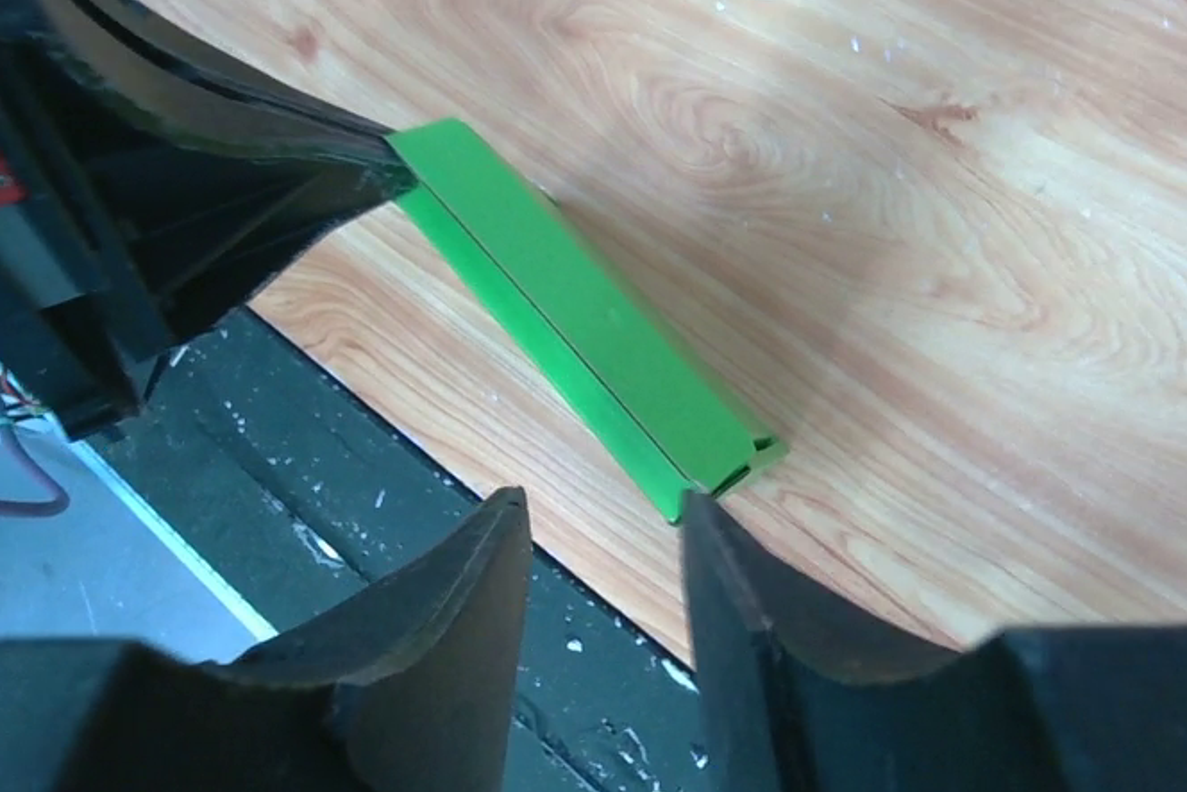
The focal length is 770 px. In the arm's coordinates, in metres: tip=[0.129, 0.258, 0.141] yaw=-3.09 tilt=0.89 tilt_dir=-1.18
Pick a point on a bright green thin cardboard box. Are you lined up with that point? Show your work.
Bright green thin cardboard box: pixel (683, 438)
Where the gripper would land if lowered straight down: (645, 485)
Error right in the image ≈ 0.009 m
Error up in the image ≈ 0.012 m
Image right, in the arm's axes = (cos(yaw), sin(yaw)) = (cos(-3.09), sin(-3.09)) = (-0.999, -0.052)
Image up, in the arm's axes = (-sin(yaw), cos(yaw)) = (0.052, -0.999)
Move = error right × image right + error up × image up = 0.009 × (-0.999, -0.052) + 0.012 × (0.052, -0.999) = (-0.008, -0.012) m
Target = tip + move = (0.129, 0.258) + (-0.008, -0.012) = (0.121, 0.246) m
Length of the move = √((-0.008)² + (-0.012)²) = 0.014 m
Lined up (within 0.02 m)? 0.014 < 0.02, so yes
